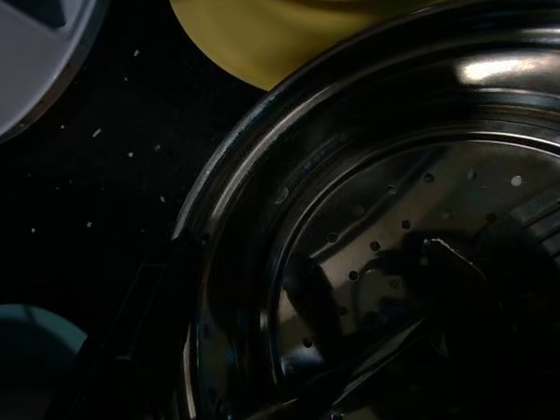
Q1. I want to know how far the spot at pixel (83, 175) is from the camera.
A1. 22 cm

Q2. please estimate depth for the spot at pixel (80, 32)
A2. 21 cm

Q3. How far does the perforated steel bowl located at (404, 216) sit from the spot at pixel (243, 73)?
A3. 10 cm

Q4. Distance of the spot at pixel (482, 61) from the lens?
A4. 11 cm

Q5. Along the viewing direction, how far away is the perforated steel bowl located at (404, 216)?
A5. 13 cm

